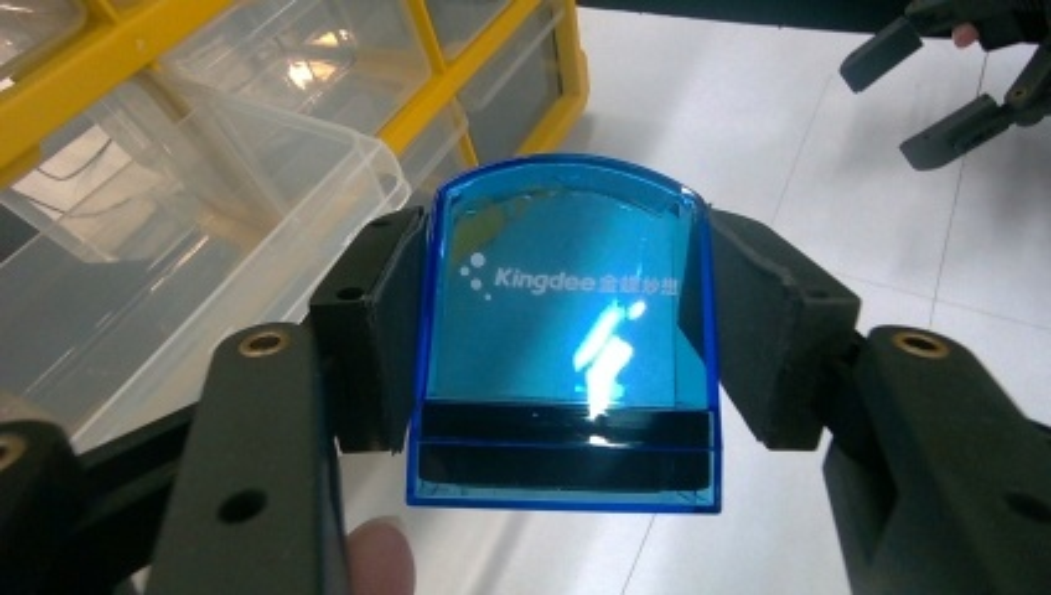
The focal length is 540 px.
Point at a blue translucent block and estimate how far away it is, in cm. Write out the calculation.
Location: (566, 415)
Edge pixels: (563, 506), (572, 157)
Size in pixels = sqrt((572 - 563)^2 + (506 - 157)^2) = 349 px
Actual size ≈ 6.3 cm
Depth = focal length * actual size / size in pixels = 540 * 6.3 / 349 = 9.7 cm
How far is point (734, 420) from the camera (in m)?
0.272
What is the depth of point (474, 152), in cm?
32.9
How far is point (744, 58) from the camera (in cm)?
43.9
